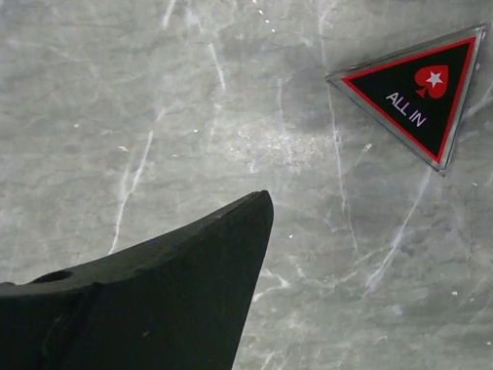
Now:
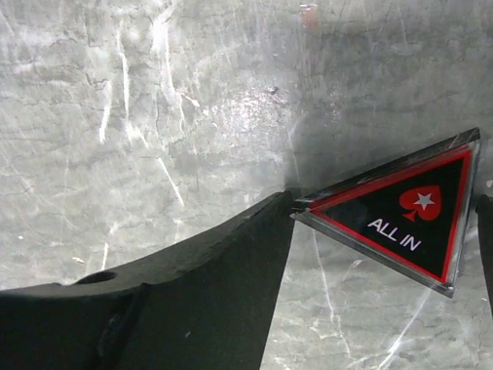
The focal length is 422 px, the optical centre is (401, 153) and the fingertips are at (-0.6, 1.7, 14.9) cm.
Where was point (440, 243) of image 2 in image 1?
[442, 122]
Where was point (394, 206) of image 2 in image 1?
[409, 81]
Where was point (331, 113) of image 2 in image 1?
[355, 2]
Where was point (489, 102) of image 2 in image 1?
out of view
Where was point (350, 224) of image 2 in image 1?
[371, 94]
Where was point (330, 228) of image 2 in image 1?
[355, 98]
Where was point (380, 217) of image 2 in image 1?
[397, 90]
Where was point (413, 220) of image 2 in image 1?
[423, 97]
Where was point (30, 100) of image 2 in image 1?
out of view
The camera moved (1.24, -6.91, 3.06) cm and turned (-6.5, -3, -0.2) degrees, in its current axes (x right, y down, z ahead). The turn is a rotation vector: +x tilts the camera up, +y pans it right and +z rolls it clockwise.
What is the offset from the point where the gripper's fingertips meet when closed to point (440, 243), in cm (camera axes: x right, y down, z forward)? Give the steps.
Match in image 1: (442, 122)
Lens distortion: small
Without the rotation = (442, 122) rotated by (6.5, 3, 0.2) degrees = (465, 73)
Disparity in y = 73 - 243 = -170 px
Pixels from centre = 73 - 153 = -80 px
Depth = (focal length × move down - pixels from centre × move ahead) / disparity = (422 × (-6.91) - (-80) × 3.06) / (-170) = (-2916.02 - (-244.8)) / (-170) = -2671.22 / (-170) = 15.7 cm
Right of the camera = (x - centre x) × depth / focal length = (440 - 401) × 15.7 / 422 = 1.5 cm
Down from the camera = (y - centre y) × depth / focal length = (243 - 153) × 15.7 / 422 = 3.3 cm
From the fingertips = (right, down, depth) - fingertips = (1.5, 3.3, 15.7) - (-0.6, 1.7, 14.9) = (2.1, 1.6, 0.8) cm
If I closed now, would that point be between the fingertips? maybe
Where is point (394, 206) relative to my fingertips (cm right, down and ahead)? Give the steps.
Match in image 1: (409, 81)
Lens distortion: small
Without the rotation = (409, 81) rotated by (6.5, 3, 0.2) degrees = (432, 30)
Disparity in y = 30 - 206 = -176 px
Pixels from centre = 30 - 153 = -123 px
Depth = (focal length × move down - pixels from centre × move ahead) / disparity = (422 × (-6.91) - (-123) × 3.06) / (-176) = (-2916.02 - (-376.38)) / (-176) = -2539.64 / (-176) = 14.4 cm
Right of the camera = (x - centre x) × depth / focal length = (394 - 401) × 14.4 / 422 = -0.2 cm
Down from the camera = (y - centre y) × depth / focal length = (206 - 153) × 14.4 / 422 = 1.8 cm
From the fingertips = (right, down, depth) - fingertips = (-0.2, 1.8, 14.4) - (-0.6, 1.7, 14.9) = (0.4, 0.1, -0.5) cm
If I closed now, would that point be between the fingertips? yes
